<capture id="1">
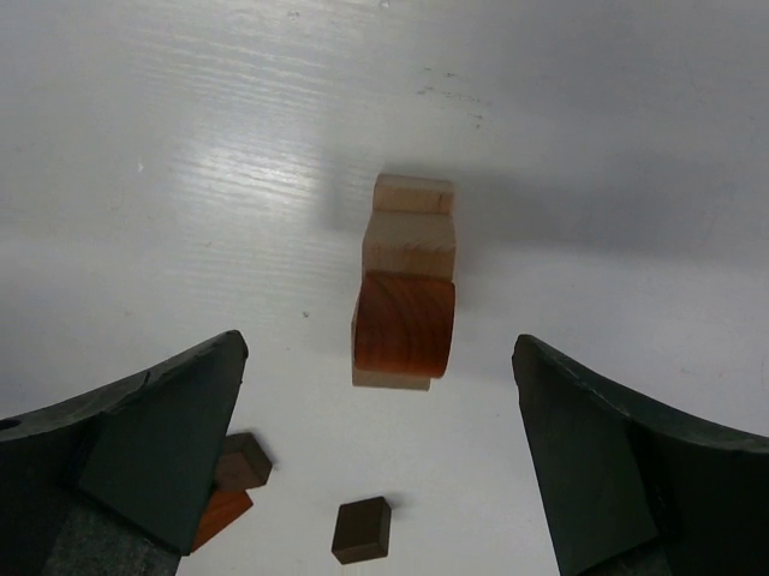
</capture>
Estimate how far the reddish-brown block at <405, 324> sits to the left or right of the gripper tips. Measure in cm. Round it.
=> The horizontal offset in the image from the tool tip to the reddish-brown block at <405, 324> is 1 cm to the right.
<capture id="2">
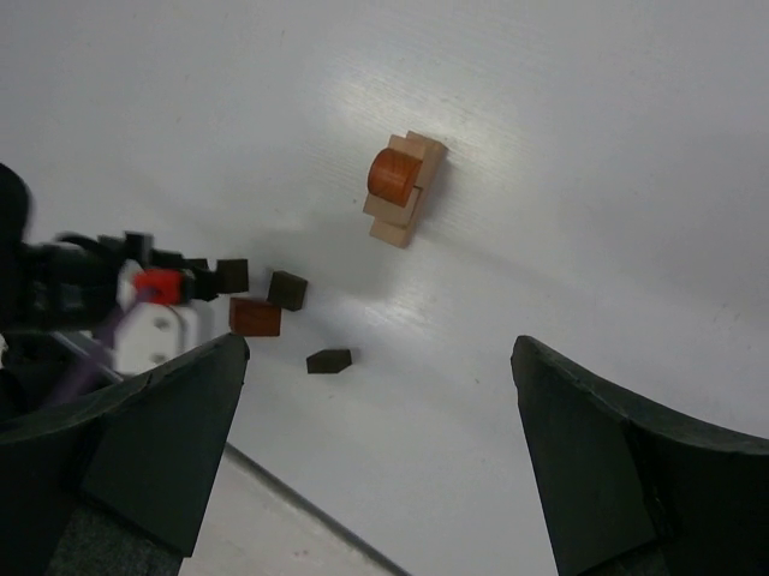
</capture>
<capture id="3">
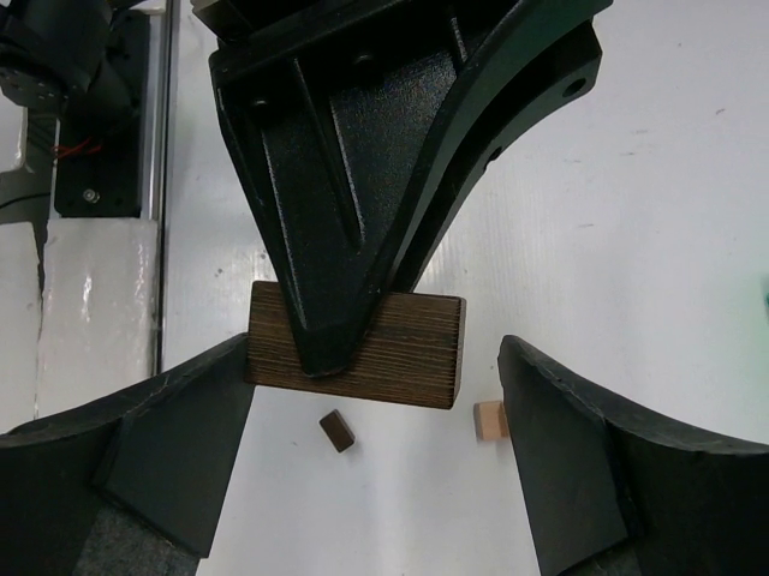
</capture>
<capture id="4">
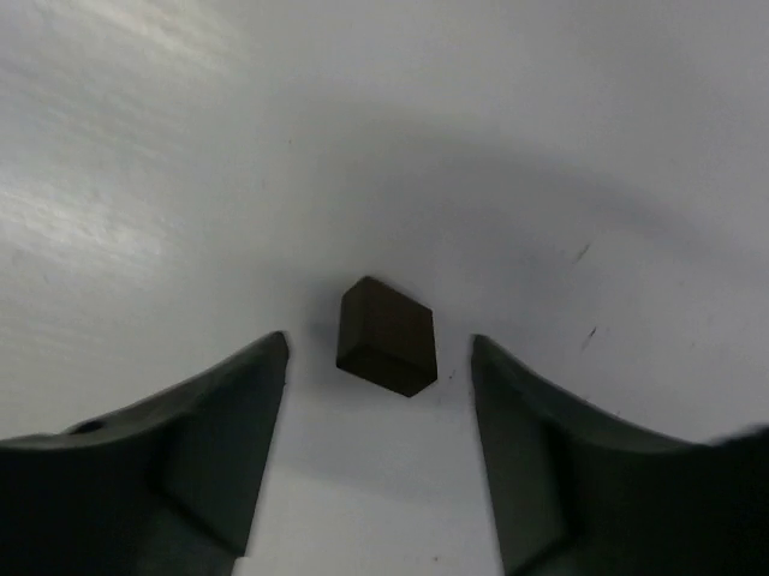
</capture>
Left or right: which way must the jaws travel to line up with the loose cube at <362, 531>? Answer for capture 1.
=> To bring the tool in line with the loose cube at <362, 531>, nudge it left.
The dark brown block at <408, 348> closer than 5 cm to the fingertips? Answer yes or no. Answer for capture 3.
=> Yes.
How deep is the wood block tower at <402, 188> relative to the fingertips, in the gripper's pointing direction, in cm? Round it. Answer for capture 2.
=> Measured along the approach axis, the fingertips are short of the wood block tower at <402, 188> by 18 cm.
